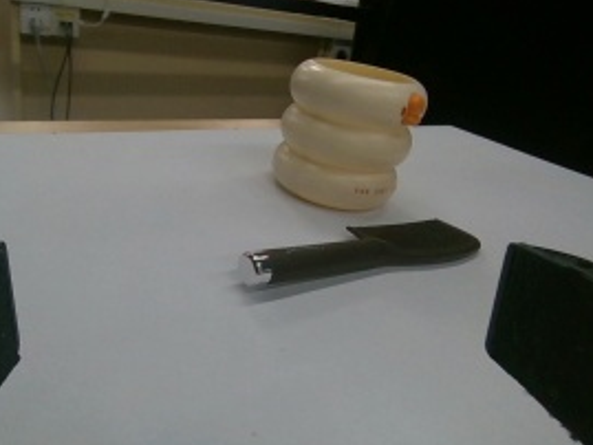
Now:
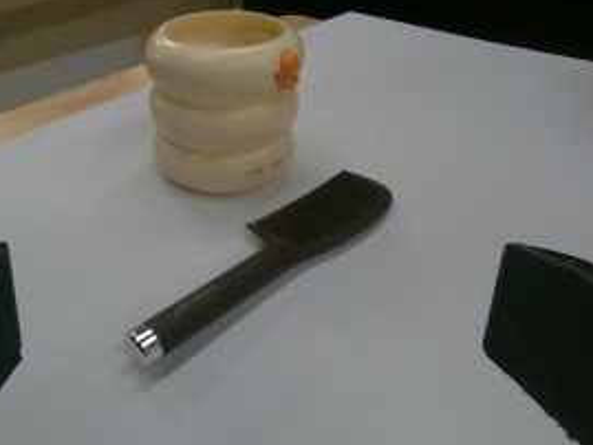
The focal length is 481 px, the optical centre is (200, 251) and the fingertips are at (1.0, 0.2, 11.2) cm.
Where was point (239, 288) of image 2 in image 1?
[341, 259]
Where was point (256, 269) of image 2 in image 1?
[359, 249]
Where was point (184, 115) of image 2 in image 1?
[312, 128]
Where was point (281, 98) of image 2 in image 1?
[399, 133]
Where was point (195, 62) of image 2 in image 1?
[336, 83]
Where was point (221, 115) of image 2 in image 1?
[345, 134]
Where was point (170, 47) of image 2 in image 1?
[316, 71]
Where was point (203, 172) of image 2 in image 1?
[316, 181]
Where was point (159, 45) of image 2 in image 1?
[306, 70]
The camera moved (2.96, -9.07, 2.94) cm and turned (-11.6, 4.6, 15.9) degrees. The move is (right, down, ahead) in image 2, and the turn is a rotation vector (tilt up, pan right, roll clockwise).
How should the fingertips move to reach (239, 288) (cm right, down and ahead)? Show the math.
Match in image 1: (341, 259)
Lens distortion: small
With the camera's turn undone = (341, 259) rotated by (11.6, -4.6, -15.9) degrees = (287, 128)
Shift in y = 128 - 288 = -160 px
Pixels from centre = 128 - 251 = -123 px
Depth = (focal length · move down - pixels from centre · move ahead) / shift = (481 · (-9.07) - (-123) · 2.94) / (-160) = (-4362.67 - (-361.62)) / (-160) = -4001.05 / (-160) = 25.0 cm
Right of the camera = (x - centre x) · depth / focal length = (239 - 200) · 25.0 / 481 = 2.0 cm
Down from the camera = (y - centre y) · depth / focal length = (288 - 251) · 25.0 / 481 = 1.9 cm
From the fingertips = (right, down, depth) - fingertips = (2.0, 1.9, 25.0) - (1.0, 0.2, 11.2) = (1.0, 1.7, 13.8) cm
Between the fingers? no
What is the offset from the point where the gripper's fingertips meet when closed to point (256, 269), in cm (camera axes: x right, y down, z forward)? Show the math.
Match in image 1: (359, 249)
Lens distortion: small
With the camera's turn undone = (359, 249) rotated by (11.6, -4.6, -15.9) degrees = (301, 114)
Shift in y = 114 - 269 = -155 px
Pixels from centre = 114 - 251 = -137 px
Depth = (focal length · move down - pixels from centre · move ahead) / shift = (481 · (-9.07) - (-137) · 2.94) / (-155) = (-4362.67 - (-402.78)) / (-155) = -3959.89 / (-155) = 25.5 cm
Right of the camera = (x - centre x) · depth / focal length = (256 - 200) · 25.5 / 481 = 3.0 cm
Down from the camera = (y - centre y) · depth / focal length = (269 - 251) · 25.5 / 481 = 1.0 cm
From the fingertips = (right, down, depth) - fingertips = (3.0, 1.0, 25.5) - (1.0, 0.2, 11.2) = (2.0, 0.8, 14.3) cm
Between the fingers? no
